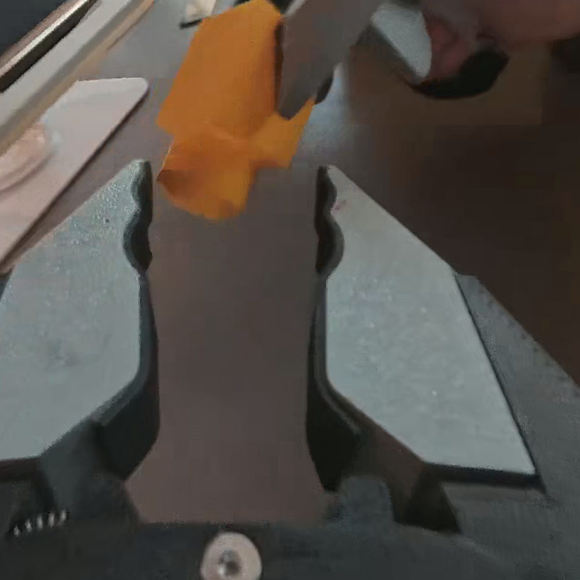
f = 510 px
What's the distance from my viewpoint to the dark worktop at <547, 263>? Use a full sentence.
As far as I can tell, the dark worktop at <547, 263> is 212mm from the camera.

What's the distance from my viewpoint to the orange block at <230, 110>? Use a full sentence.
As far as I can tell, the orange block at <230, 110> is 127mm from the camera.

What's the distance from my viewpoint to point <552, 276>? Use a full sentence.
As far as I can tell, point <552, 276> is 208mm from the camera.

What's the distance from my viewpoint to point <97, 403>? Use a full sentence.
As far as I can tell, point <97, 403> is 70mm from the camera.

